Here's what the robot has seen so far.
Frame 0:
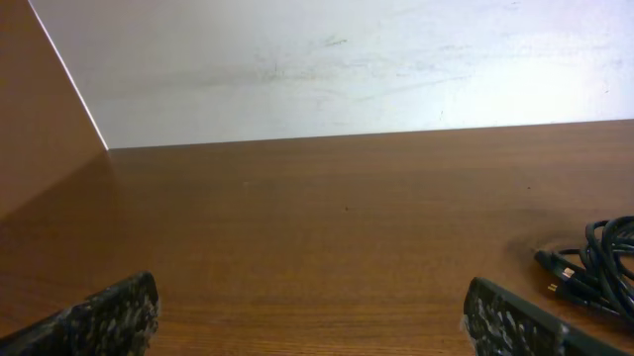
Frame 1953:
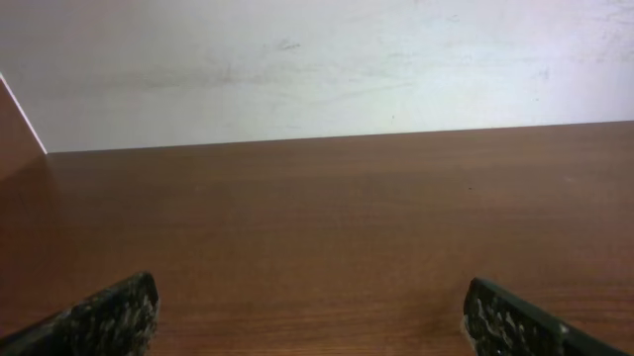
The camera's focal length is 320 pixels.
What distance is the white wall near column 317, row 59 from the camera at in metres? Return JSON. {"estimate_m": 0.557}
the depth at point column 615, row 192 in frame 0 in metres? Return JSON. {"estimate_m": 0.386}
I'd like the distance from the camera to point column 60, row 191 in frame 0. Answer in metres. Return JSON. {"estimate_m": 0.548}
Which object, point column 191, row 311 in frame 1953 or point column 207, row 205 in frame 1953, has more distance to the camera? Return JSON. {"estimate": "point column 207, row 205 in frame 1953"}
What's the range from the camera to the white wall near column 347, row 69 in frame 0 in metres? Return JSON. {"estimate_m": 0.563}
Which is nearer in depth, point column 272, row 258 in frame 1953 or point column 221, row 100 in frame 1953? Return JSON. {"estimate": "point column 272, row 258 in frame 1953"}
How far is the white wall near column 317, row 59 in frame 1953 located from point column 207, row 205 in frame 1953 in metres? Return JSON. {"estimate_m": 0.308}
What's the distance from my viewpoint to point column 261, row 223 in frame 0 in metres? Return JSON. {"estimate_m": 0.409}
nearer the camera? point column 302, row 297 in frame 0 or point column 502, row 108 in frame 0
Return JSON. {"estimate": "point column 302, row 297 in frame 0"}
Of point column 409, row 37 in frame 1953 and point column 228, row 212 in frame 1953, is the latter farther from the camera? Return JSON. {"estimate": false}
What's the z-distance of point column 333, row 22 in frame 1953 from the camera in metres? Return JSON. {"estimate_m": 0.526}
